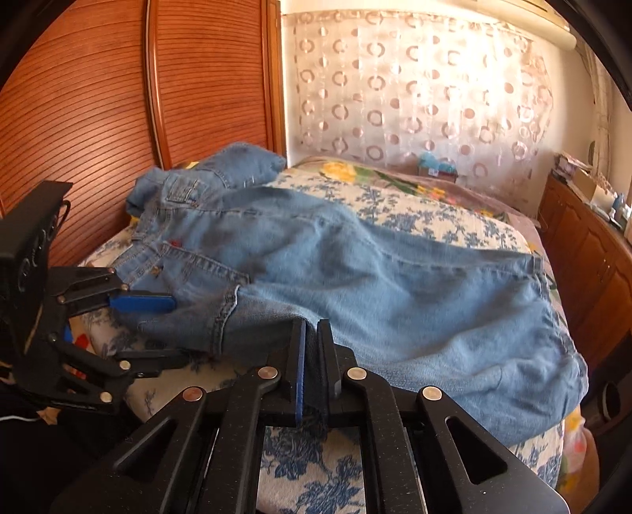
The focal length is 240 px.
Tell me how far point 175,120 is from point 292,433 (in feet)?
3.414

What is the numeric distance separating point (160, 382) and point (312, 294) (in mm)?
149

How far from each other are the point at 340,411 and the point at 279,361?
0.109 ft

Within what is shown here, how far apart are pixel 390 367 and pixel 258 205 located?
0.211 metres

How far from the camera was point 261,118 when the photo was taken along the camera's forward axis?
1161mm

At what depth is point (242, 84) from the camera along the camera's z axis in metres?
0.945

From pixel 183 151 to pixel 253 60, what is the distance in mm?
645

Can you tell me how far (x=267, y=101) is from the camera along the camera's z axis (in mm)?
1135

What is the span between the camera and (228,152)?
444 mm

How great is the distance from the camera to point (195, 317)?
15.3 centimetres

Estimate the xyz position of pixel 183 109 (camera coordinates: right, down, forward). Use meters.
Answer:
(-0.506, -0.615, 0.745)

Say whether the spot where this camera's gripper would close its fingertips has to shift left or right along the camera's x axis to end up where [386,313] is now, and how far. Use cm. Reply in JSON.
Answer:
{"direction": "right", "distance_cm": 6.1}

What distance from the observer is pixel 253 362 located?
0.143 meters

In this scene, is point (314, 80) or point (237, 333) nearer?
point (237, 333)

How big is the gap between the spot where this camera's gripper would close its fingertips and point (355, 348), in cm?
4.4

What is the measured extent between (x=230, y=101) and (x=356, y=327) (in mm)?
1187

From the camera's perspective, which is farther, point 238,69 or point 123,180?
point 238,69

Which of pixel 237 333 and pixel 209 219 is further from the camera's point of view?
pixel 209 219

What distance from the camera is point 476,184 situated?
1565 mm

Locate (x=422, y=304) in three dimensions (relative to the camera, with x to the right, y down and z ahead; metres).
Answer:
(0.099, 0.037, 0.194)

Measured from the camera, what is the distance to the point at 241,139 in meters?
1.094

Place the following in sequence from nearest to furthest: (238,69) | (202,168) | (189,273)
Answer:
(189,273) < (202,168) < (238,69)

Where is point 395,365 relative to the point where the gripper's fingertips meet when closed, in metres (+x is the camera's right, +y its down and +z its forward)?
(0.055, 0.030, 0.010)

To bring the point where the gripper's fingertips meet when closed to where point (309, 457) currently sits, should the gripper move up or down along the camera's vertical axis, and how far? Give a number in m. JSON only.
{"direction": "down", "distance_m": 0.088}

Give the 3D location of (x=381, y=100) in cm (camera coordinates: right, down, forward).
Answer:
(59.1, -131.4, 160.0)

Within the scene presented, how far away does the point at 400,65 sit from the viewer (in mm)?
1338

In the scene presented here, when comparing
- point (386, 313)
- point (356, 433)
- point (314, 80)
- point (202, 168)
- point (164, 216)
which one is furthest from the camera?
point (314, 80)
